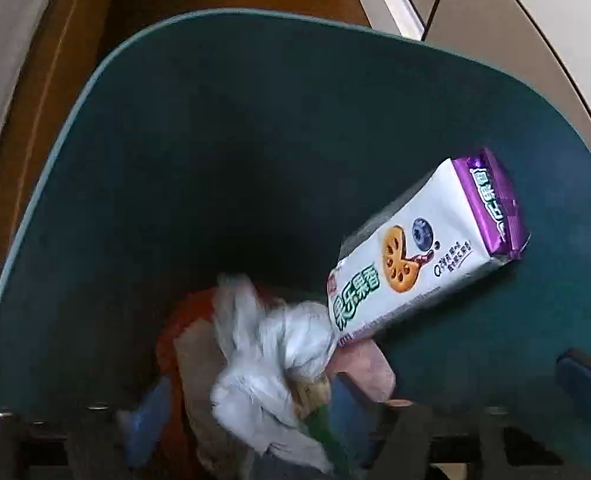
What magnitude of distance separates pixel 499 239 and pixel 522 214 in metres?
0.034

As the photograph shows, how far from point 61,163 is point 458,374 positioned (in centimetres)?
24.1

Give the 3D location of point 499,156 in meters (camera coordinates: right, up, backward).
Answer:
(0.107, 0.045, -0.211)

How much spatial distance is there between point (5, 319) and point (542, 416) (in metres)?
0.218

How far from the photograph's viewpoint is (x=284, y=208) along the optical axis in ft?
0.954

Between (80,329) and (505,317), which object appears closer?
(80,329)

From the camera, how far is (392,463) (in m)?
0.070

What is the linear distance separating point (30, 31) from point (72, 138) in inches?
14.22

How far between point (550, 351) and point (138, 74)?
8.67 inches

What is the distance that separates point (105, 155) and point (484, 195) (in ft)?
0.544

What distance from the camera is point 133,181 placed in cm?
19.1

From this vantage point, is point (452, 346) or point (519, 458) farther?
point (452, 346)

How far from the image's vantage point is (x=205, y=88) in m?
0.197

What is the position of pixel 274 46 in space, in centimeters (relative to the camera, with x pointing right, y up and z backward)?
(-0.8, 8.8, -18.6)

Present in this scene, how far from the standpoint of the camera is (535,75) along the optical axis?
0.414 meters

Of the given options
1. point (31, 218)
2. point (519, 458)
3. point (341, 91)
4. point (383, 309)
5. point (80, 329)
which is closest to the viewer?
point (519, 458)

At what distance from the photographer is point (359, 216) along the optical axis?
290 millimetres

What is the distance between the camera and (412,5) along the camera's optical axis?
0.718 meters

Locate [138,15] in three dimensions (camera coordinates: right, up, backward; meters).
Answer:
(-0.316, 0.481, -0.798)

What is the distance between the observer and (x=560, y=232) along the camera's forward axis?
18.5cm

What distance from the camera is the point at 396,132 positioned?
22.6cm

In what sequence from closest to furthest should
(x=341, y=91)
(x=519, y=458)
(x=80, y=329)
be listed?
(x=519, y=458), (x=80, y=329), (x=341, y=91)

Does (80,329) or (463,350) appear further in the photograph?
(463,350)
